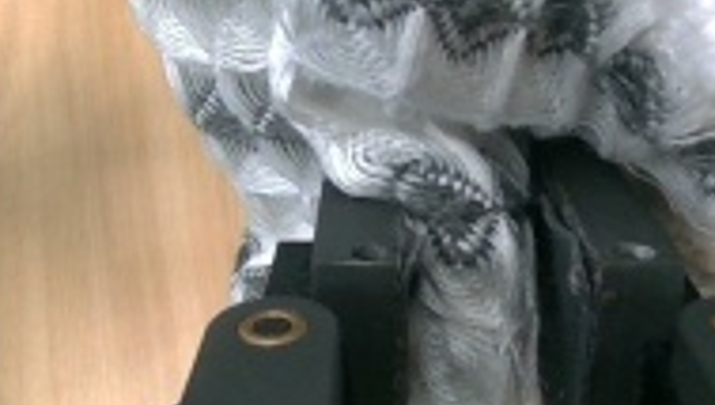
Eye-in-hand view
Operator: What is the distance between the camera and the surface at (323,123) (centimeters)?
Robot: I'd estimate 8.6 cm.
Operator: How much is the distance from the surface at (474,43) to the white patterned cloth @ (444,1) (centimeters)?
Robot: Around 0.6 cm.
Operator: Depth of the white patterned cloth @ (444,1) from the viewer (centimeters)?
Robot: Around 7.5 cm.
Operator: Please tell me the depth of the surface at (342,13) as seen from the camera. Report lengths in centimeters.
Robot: The surface at (342,13) sits about 7.7 cm away.
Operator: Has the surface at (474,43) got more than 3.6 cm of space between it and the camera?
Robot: yep
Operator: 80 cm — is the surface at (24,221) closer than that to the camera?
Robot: yep
